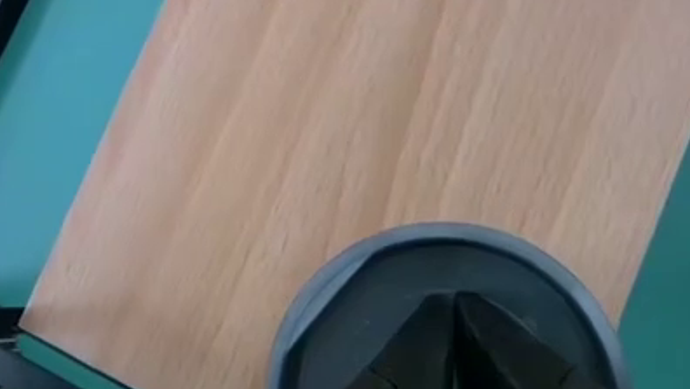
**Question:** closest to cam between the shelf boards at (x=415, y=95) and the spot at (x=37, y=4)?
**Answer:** the shelf boards at (x=415, y=95)

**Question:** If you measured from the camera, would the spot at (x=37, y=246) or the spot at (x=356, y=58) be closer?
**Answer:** the spot at (x=356, y=58)

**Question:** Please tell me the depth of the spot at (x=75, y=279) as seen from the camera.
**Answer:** 21.1 centimeters

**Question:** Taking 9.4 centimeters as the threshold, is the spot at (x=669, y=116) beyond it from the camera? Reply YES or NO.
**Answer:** YES

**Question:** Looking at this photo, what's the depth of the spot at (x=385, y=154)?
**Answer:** 18.6 centimeters

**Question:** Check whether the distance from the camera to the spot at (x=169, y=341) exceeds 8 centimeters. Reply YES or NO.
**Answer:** YES

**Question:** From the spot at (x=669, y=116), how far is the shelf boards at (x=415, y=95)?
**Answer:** 7.9 centimeters

